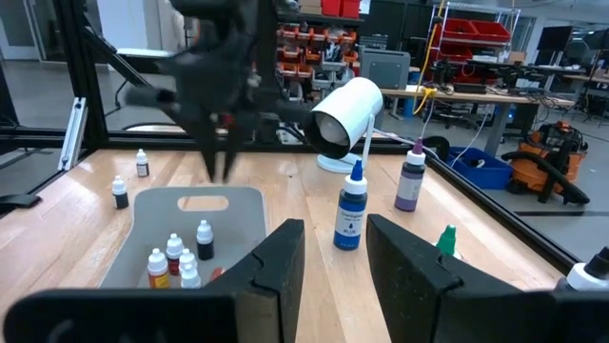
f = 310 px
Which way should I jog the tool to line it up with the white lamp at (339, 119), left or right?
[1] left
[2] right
2
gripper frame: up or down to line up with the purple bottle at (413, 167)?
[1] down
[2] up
1
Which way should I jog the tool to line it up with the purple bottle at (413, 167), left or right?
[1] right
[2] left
1
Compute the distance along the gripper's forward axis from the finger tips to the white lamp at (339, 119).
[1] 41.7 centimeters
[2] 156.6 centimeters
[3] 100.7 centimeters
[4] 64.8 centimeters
1
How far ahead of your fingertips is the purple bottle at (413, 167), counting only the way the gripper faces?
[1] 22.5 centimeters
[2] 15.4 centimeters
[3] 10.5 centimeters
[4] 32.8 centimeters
4
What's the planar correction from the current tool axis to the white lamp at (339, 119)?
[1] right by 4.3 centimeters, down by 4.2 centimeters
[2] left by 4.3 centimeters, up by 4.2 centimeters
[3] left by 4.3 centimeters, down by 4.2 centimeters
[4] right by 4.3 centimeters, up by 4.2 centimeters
1
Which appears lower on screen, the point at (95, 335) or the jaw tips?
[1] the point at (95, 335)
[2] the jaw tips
1
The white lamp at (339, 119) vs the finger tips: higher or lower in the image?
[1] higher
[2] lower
1
